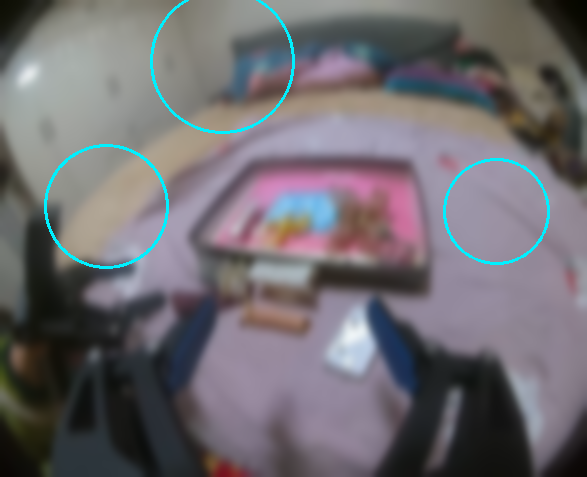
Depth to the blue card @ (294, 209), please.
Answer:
33.9 cm
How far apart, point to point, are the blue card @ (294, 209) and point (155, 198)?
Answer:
37.3 cm
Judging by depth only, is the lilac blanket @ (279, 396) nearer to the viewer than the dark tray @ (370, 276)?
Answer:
yep
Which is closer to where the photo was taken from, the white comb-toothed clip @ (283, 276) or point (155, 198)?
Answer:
the white comb-toothed clip @ (283, 276)
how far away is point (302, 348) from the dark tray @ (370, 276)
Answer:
9.9 cm
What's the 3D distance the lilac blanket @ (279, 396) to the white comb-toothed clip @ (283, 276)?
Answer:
11.9 cm
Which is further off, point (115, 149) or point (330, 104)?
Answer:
point (115, 149)
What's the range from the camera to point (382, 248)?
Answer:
23.0 cm
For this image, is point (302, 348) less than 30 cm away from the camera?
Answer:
yep
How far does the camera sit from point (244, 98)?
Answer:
117.6 cm
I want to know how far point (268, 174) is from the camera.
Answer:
43.6 cm
